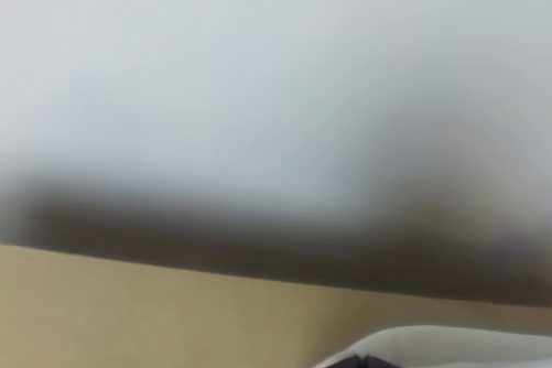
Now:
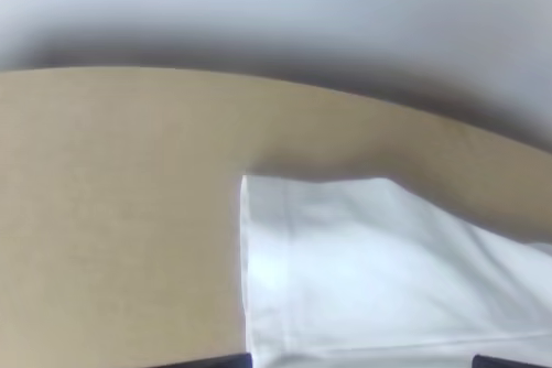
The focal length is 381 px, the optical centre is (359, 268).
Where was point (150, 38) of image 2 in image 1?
[155, 207]
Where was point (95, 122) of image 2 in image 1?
[108, 339]
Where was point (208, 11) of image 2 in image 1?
[217, 183]
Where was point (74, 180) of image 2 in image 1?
out of view
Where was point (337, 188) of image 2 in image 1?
out of view
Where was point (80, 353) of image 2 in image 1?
out of view
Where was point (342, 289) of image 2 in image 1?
out of view
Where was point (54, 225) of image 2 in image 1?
out of view
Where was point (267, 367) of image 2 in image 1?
out of view
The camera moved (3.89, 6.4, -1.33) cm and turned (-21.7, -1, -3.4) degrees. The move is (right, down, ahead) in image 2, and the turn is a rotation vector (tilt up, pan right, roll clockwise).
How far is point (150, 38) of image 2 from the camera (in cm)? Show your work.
Same point in image 1: (155, 207)
Lens distortion: too large to triangulate
Estimated depth ≈ 38.4 cm
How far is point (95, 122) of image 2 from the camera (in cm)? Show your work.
Same point in image 1: (108, 339)
Lens distortion: too large to triangulate
Estimated depth ≈ 20.9 cm
